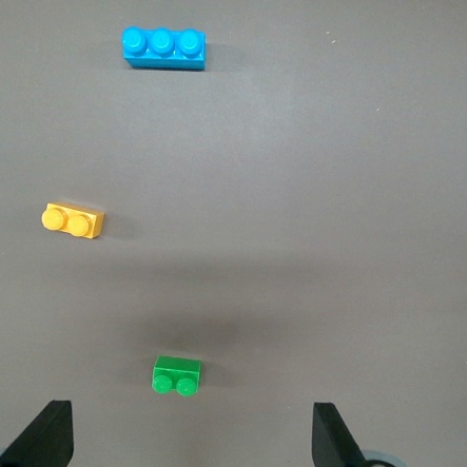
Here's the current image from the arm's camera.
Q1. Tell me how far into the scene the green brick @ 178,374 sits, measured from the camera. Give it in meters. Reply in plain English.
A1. Relative to the camera, the green brick @ 178,374 sits at a depth of 0.551 m.

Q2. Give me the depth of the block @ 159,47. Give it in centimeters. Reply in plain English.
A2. The block @ 159,47 has a depth from the camera of 46.1 cm.

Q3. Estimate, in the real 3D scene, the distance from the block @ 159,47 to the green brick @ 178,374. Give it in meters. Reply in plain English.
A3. A straight line from the block @ 159,47 to the green brick @ 178,374 would be 0.407 m long.

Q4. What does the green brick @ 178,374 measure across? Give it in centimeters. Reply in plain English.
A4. A gripper closing on the green brick @ 178,374 needs an opening of about 6.2 cm.

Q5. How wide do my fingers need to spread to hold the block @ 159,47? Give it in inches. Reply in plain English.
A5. The width of the block @ 159,47 is 1.7 in.

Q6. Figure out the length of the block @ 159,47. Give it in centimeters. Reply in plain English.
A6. The physical length of the block @ 159,47 comes to roughly 9.4 cm.

